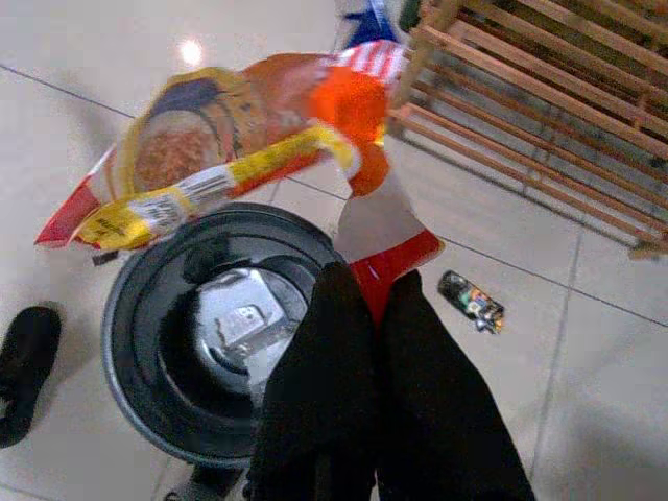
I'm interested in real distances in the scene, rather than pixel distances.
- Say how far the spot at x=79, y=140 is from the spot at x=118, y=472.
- About 49.1 centimetres apart.
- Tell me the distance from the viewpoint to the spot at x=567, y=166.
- Roughly 77.2 centimetres.
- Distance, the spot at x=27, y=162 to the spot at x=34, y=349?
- It comes to 28.2 centimetres.
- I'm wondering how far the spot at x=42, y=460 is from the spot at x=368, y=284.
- Straight line: 68.6 centimetres.
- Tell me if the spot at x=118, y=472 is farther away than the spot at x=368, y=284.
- Yes
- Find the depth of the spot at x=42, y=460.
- Roughly 56.2 centimetres from the viewpoint.
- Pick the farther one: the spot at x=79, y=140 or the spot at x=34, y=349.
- I think the spot at x=79, y=140.
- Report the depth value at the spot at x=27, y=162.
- 63.1 centimetres or so.
